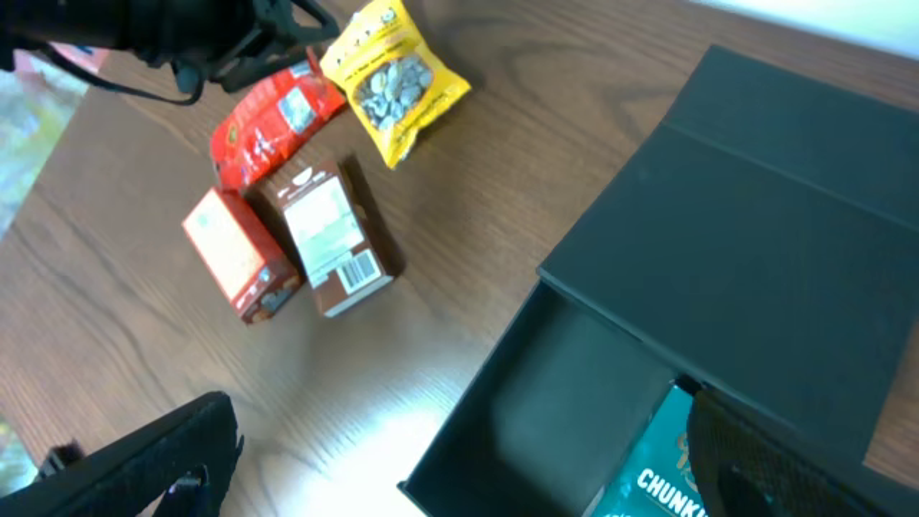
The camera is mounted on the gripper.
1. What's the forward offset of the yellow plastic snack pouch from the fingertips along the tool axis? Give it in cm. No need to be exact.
41 cm.
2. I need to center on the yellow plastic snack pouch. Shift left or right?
Left.
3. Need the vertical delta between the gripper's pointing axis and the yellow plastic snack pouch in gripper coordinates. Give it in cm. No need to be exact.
Up: 3 cm.
